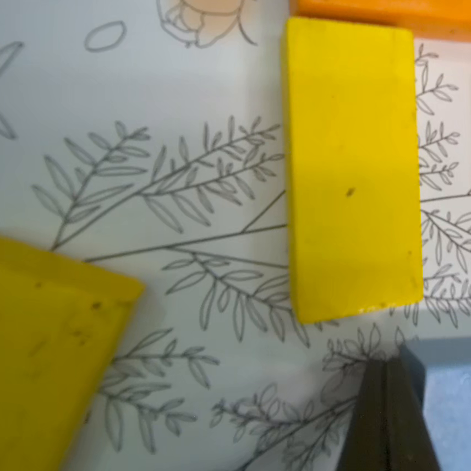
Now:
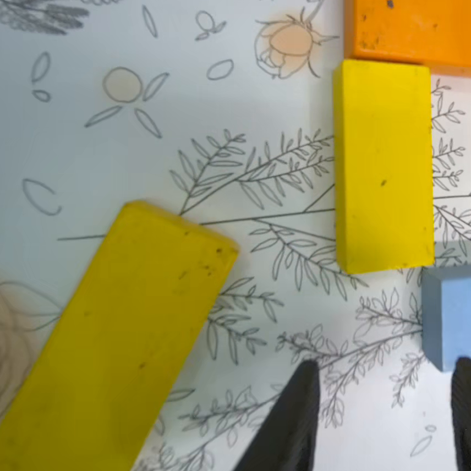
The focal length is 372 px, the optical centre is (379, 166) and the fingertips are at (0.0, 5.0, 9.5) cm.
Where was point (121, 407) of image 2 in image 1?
out of view
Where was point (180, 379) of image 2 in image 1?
out of view
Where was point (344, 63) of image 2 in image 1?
[290, 23]
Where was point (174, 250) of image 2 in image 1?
[19, 310]
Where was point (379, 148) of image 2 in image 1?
[342, 140]
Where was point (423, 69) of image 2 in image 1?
[403, 32]
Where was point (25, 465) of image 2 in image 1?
out of view
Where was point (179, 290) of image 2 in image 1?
[32, 372]
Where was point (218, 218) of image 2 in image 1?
[113, 250]
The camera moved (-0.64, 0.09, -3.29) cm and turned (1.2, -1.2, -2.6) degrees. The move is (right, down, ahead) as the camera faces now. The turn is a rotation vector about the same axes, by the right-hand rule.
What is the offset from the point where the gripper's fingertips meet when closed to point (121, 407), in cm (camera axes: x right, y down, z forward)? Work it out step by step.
In image 1: out of view, so can't triangulate
Depth ≈ 9.0 cm
Right of the camera ≈ -6.3 cm
Down from the camera ≈ 5.5 cm
From the fingertips = (right, down, depth) − fingertips = (-6.3, 5.5, 9.0) − (0.0, 5.0, 9.5) = (-6.3, 0.5, -0.5) cm
Between the fingers? no
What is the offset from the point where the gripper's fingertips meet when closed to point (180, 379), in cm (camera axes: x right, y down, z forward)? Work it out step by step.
In image 1: out of view, so can't triangulate
Depth ≈ 10.7 cm
Right of the camera ≈ -5.8 cm
Down from the camera ≈ 5.8 cm
From the fingertips = (right, down, depth) − fingertips = (-5.8, 5.8, 10.7) − (0.0, 5.0, 9.5) = (-5.8, 0.8, 1.2) cm
Between the fingers? no
